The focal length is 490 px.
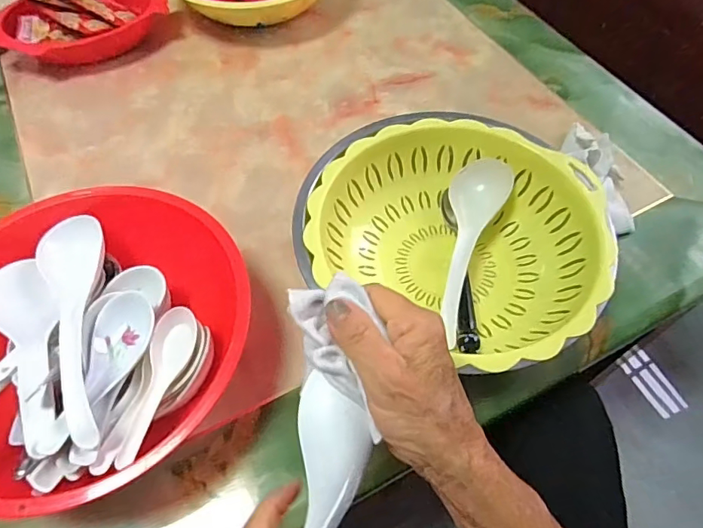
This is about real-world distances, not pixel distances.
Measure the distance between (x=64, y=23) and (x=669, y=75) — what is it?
1091mm

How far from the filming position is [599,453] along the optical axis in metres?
0.452

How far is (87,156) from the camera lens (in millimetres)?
556

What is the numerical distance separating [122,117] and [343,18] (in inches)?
13.12

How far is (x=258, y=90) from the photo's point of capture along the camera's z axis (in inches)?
24.06

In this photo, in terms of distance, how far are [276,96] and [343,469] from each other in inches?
18.47

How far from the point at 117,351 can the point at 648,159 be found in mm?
563

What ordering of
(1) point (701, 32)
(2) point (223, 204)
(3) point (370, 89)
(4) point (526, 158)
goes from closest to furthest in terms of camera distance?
(4) point (526, 158) → (2) point (223, 204) → (3) point (370, 89) → (1) point (701, 32)

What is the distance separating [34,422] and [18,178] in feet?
1.099

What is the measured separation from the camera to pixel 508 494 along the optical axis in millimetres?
259

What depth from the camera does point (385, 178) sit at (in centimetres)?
48.8

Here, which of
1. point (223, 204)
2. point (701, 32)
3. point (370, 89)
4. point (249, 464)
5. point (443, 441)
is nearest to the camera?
point (443, 441)

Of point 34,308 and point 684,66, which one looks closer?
point 34,308

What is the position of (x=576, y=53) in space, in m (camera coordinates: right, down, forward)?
(0.285, -0.267, 0.624)

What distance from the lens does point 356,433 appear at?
0.271 metres

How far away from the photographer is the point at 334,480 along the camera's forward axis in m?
0.268

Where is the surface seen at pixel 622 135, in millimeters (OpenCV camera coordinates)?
(313, -148, 568)

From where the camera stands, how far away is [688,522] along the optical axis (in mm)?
776

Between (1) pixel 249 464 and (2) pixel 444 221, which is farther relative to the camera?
(2) pixel 444 221

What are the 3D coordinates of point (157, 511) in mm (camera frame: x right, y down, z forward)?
(-143, 181, 362)

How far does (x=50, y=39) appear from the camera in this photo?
62.3 cm

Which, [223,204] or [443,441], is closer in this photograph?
[443,441]

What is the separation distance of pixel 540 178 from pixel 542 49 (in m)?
0.278
